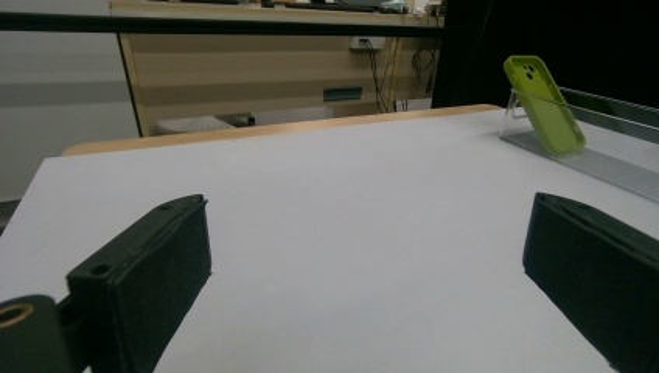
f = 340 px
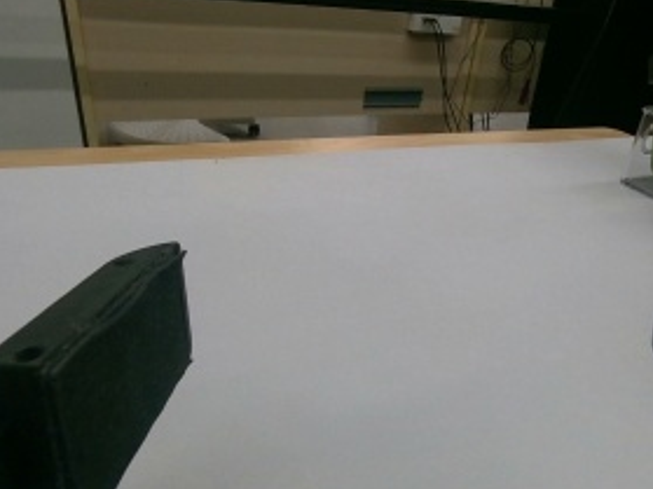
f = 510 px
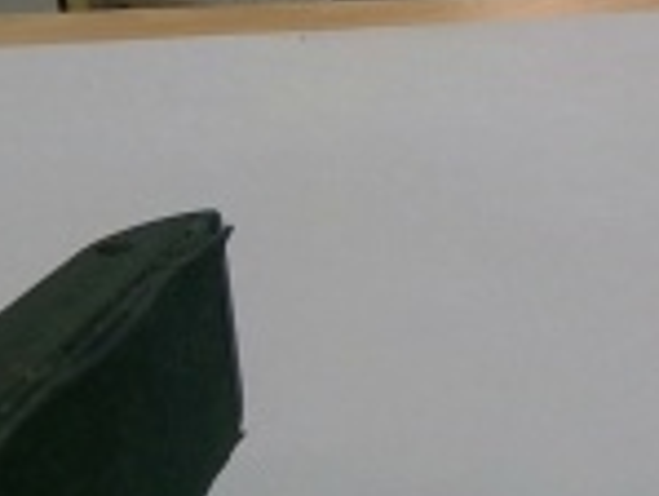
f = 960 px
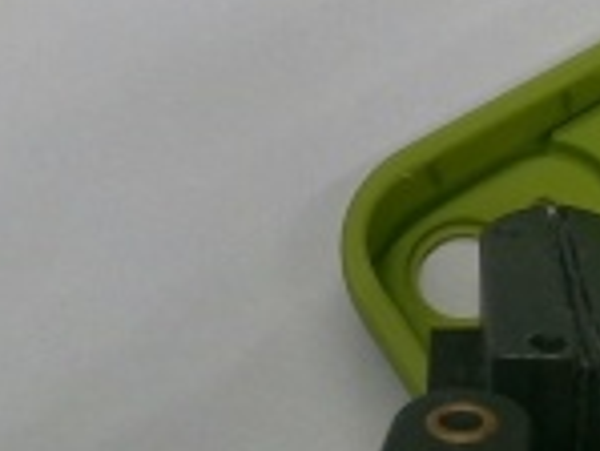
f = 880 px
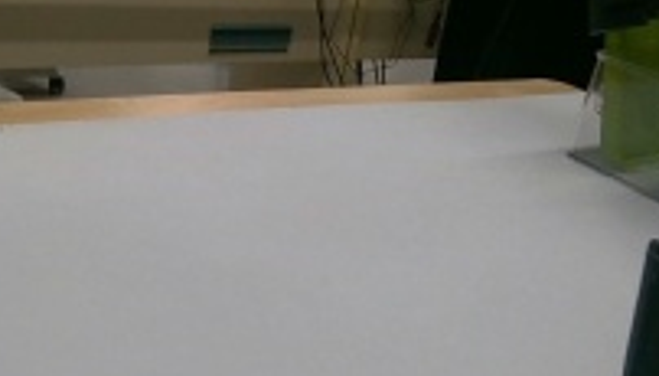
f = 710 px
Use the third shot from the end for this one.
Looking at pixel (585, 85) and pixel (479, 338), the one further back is pixel (585, 85).
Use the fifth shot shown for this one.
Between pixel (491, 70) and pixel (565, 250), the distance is 1.295 metres.
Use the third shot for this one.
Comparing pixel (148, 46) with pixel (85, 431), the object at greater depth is pixel (148, 46).
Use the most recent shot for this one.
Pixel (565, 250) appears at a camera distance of 0.392 metres.
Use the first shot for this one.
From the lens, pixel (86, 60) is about 1.148 metres away.
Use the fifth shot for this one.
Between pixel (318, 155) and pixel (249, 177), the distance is 0.063 metres.
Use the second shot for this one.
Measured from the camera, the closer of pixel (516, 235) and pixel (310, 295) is pixel (310, 295).
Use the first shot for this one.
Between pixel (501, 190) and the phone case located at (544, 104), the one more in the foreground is pixel (501, 190).
